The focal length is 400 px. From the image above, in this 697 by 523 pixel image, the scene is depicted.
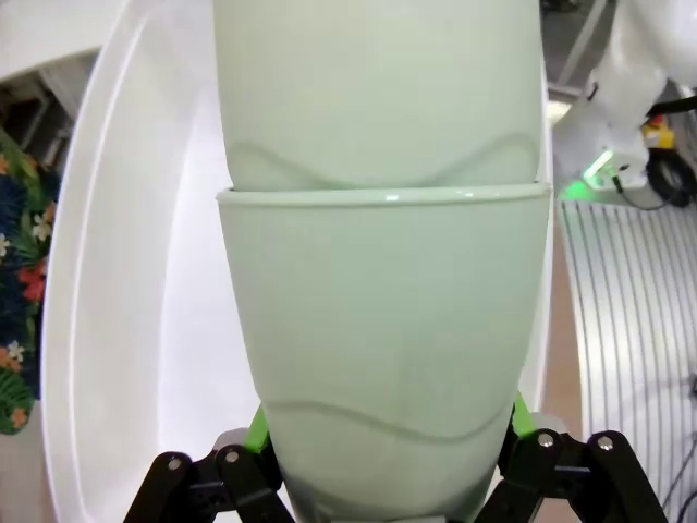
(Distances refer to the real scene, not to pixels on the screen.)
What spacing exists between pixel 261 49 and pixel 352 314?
0.154 feet

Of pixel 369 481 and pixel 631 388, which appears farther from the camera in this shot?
pixel 631 388

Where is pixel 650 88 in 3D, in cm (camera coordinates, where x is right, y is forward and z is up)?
(44.5, 41.8, 26.7)

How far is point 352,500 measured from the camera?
0.086 meters

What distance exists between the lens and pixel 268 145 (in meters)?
0.063

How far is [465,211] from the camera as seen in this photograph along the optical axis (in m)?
0.060

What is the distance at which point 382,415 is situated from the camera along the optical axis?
74 mm

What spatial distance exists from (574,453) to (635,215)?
2.364ft

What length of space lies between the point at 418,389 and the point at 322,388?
18 mm

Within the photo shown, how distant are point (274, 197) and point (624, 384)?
0.643m

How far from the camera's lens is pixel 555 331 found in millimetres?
384

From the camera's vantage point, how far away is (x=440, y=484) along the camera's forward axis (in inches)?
3.32

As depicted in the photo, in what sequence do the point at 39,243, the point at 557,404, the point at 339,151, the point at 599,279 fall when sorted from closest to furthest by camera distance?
1. the point at 339,151
2. the point at 557,404
3. the point at 39,243
4. the point at 599,279

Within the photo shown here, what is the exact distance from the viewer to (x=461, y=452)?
0.271ft

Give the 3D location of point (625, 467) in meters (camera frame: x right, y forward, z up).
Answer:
(0.067, 0.070, -0.048)

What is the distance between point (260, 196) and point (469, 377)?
0.170 ft

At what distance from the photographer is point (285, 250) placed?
65 millimetres

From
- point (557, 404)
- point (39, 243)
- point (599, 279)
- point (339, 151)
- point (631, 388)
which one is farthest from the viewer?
point (599, 279)

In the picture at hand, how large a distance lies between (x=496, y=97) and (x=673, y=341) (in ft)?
2.367

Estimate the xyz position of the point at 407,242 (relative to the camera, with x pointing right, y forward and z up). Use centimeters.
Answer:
(0.9, 6.1, 0.4)

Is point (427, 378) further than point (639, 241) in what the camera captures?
No

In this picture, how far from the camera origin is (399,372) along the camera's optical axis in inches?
2.75

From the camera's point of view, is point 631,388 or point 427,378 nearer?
point 427,378
